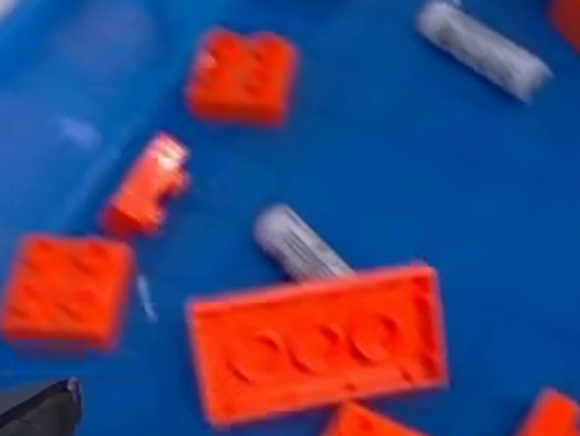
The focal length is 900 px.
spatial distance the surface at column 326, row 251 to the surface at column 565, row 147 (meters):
0.094
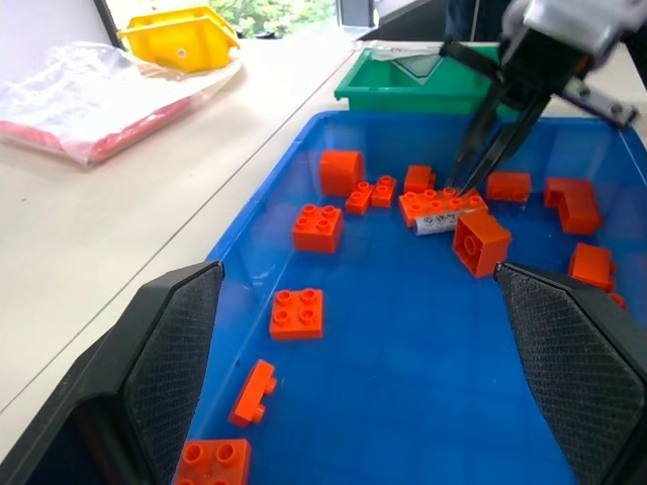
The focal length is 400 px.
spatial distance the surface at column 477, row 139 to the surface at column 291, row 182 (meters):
0.135
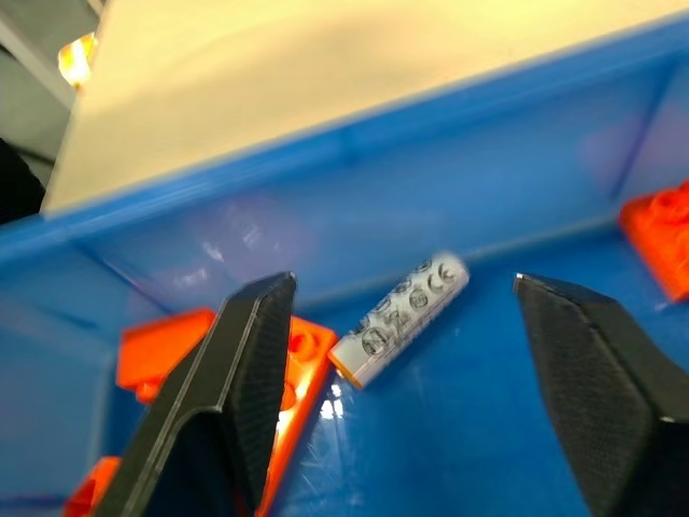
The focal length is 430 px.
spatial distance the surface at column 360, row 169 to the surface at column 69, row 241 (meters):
0.080
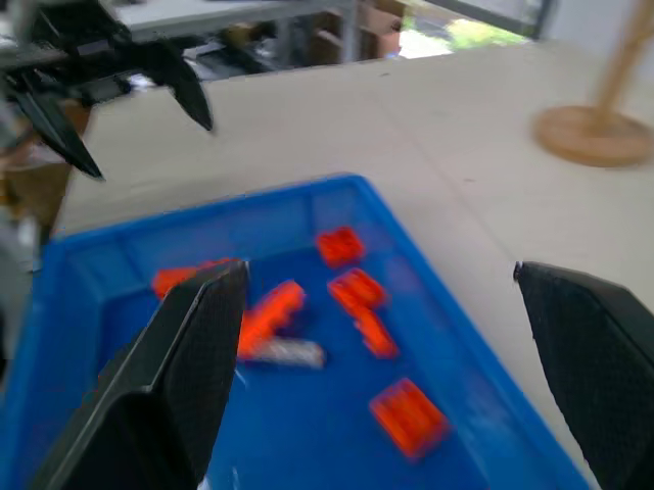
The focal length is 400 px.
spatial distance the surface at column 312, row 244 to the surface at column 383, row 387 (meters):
0.138
